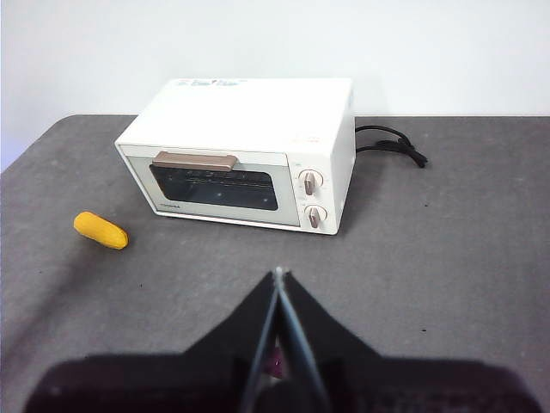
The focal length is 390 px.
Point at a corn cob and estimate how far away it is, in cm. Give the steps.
Position in the image: (100, 230)
Edges: (74, 217), (128, 243)
Apparent span = √((128 − 74)² + (243 − 217)²) = 60 px
True span ≈ 12.2 cm
Depth = focal length × true span ÷ apparent span = 390 × 12.2 ÷ 60 = 79.3 cm
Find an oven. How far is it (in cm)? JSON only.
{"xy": [244, 156], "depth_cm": 57.8}
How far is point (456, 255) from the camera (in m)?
0.63
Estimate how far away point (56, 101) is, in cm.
112.5
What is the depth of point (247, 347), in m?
0.08
